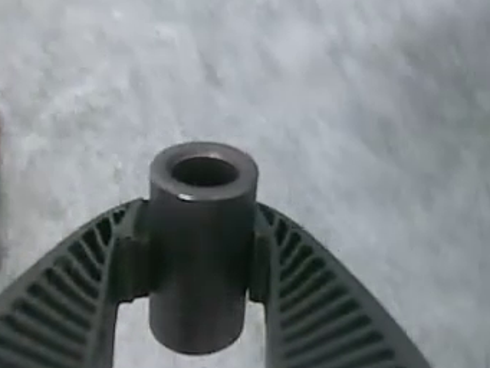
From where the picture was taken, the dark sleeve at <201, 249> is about 11.5 centimeters away.
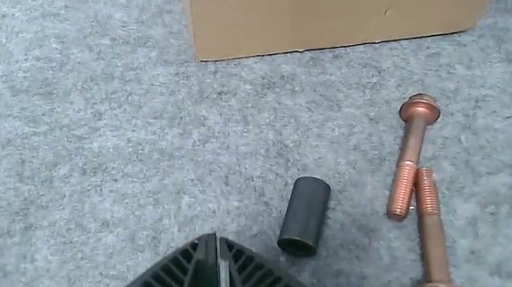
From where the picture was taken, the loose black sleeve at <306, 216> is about 18.1 centimeters away.
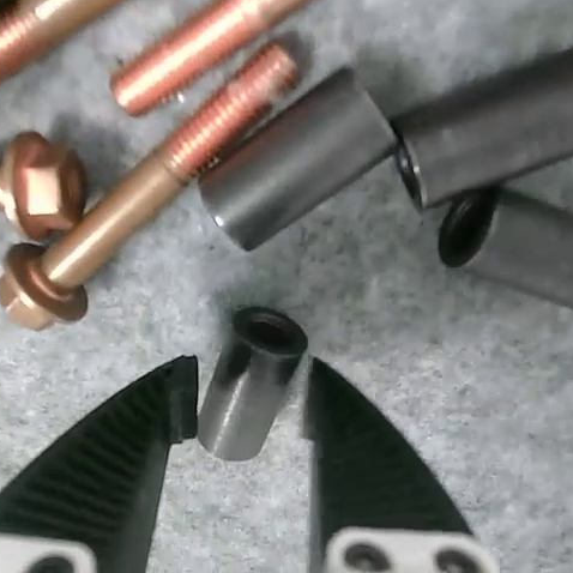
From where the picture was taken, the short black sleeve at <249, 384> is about 11.5 centimeters away.
